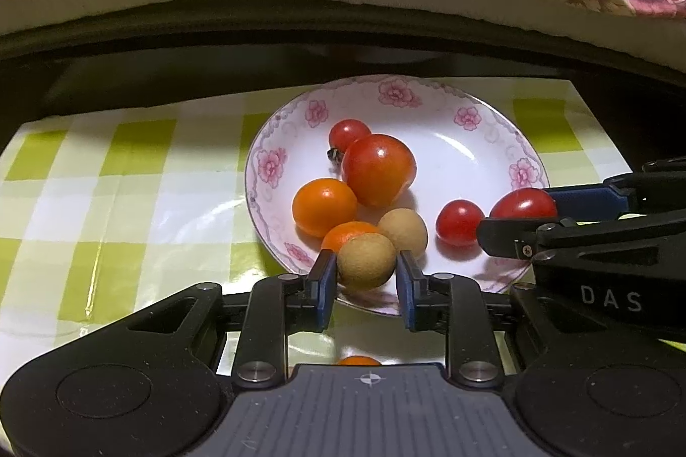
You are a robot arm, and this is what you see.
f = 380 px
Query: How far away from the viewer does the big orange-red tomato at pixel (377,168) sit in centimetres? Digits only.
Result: 20.5
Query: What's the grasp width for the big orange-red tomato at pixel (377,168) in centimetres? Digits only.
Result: 3.9
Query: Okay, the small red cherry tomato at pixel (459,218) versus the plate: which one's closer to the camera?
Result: small red cherry tomato
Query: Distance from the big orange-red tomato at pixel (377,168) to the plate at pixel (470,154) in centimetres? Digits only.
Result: 8.6
